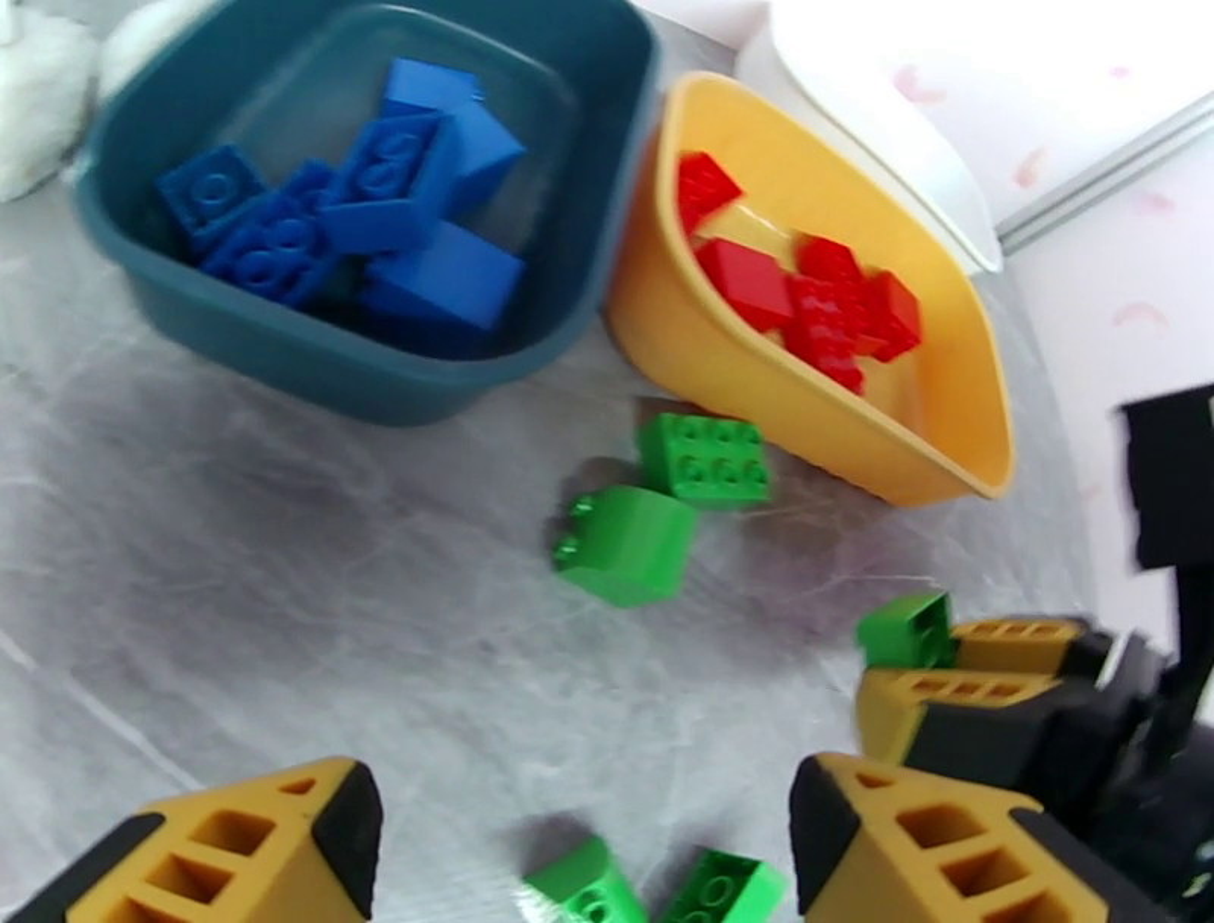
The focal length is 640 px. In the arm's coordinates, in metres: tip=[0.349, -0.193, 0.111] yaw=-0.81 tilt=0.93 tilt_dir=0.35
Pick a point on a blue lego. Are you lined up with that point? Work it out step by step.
Blue lego: pixel (217, 187)
Going straight down, the gripper lands at: (430, 739)
Gap right in the image ≈ -0.099 m
Gap up in the image ≈ 0.161 m
Image right, in the arm's axes = (cos(yaw), sin(yaw)) = (cos(-0.81), sin(-0.81)) = (0.689, -0.724)
Image up, in the arm's axes = (-sin(yaw), cos(yaw)) = (0.724, 0.689)
Move = gap right × image right + gap up × image up = -0.099 × (0.689, -0.724) + 0.161 × (0.724, 0.689) = (0.048, 0.183) m
Goal = tip + move = (0.349, -0.193) + (0.048, 0.183) = (0.397, -0.010) m
Distance to move = √(0.048² + 0.183²) = 0.189 m
Lined up (within 0.02 m)? 0.189 ≥ 0.02, so no
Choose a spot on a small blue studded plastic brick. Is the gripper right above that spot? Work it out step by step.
Small blue studded plastic brick: pixel (436, 299)
Going straight down, the gripper lands at: (430, 739)
Gap right in the image ≈ -0.017 m
Gap up in the image ≈ 0.127 m
Image right, in the arm's axes = (cos(yaw), sin(yaw)) = (cos(-0.81), sin(-0.81)) = (0.689, -0.724)
Image up, in the arm's axes = (-sin(yaw), cos(yaw)) = (0.724, 0.689)
Move = gap right × image right + gap up × image up = -0.017 × (0.689, -0.724) + 0.127 × (0.724, 0.689) = (0.080, 0.100) m
Goal = tip + move = (0.349, -0.193) + (0.080, 0.100) = (0.429, -0.093) m
Distance to move = √(0.080² + 0.100²) = 0.128 m
Lined up (within 0.02 m)? 0.128 ≥ 0.02, so no
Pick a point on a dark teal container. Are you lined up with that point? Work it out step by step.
Dark teal container: pixel (275, 78)
Going straight down, the gripper lands at: (430, 739)
Gap right in the image ≈ -0.104 m
Gap up in the image ≈ 0.244 m
Image right, in the arm's axes = (cos(yaw), sin(yaw)) = (cos(-0.81), sin(-0.81)) = (0.689, -0.724)
Image up, in the arm's axes = (-sin(yaw), cos(yaw)) = (0.724, 0.689)
Move = gap right × image right + gap up × image up = -0.104 × (0.689, -0.724) + 0.244 × (0.724, 0.689) = (0.105, 0.243) m
Goal = tip + move = (0.349, -0.193) + (0.105, 0.243) = (0.454, 0.050) m
Distance to move = √(0.105² + 0.243²) = 0.265 m
Lined up (within 0.02 m)? 0.265 ≥ 0.02, so no
